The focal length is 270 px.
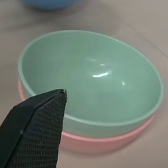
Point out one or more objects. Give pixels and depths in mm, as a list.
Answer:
- pink bowl (92, 143): 211 mm

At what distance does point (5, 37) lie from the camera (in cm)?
34.7

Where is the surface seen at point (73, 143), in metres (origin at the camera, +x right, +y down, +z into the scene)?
(-0.008, 0.047, 0.220)

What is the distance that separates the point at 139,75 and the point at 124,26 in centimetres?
16.6

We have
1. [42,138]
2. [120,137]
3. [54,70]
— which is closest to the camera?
[42,138]

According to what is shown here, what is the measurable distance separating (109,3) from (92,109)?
245mm

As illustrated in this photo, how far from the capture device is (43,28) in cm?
37.3

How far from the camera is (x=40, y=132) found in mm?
80

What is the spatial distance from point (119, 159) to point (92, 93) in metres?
0.079

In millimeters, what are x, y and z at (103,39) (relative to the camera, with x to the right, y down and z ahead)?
(20, -47, 283)

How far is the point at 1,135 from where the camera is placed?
2.80 inches

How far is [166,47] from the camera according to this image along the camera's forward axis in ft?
1.294

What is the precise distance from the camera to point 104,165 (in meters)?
0.244

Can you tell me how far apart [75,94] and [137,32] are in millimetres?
172

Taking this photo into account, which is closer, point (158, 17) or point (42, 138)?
point (42, 138)

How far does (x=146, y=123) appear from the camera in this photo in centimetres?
21.5

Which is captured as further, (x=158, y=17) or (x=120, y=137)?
(x=158, y=17)

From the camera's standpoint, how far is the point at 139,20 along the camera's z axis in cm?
43.7
